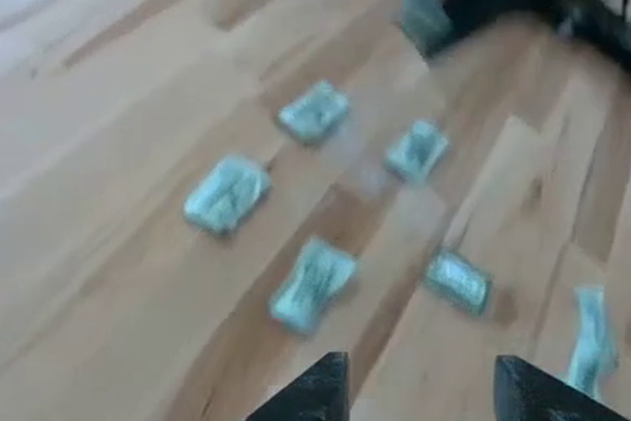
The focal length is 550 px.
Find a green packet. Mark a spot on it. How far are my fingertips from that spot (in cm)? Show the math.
Where the fingertips would meet: at (429, 385), depth ≈ 11.0 cm
Green packet: at (325, 268), depth ≈ 34.4 cm
Forward = object depth − fingertip depth = 34.4 − 11.0 = 23.4 cm
Right of the fingertips ≈ -4.3 cm
Down from the fingertips ≈ -3.2 cm
Total distance = √(forward² + right² + down²) = √(23.4² + (-4.3)² + (-3.2)²) = 24.0 cm
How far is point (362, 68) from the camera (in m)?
0.452
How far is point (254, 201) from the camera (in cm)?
34.9
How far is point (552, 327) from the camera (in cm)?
39.8
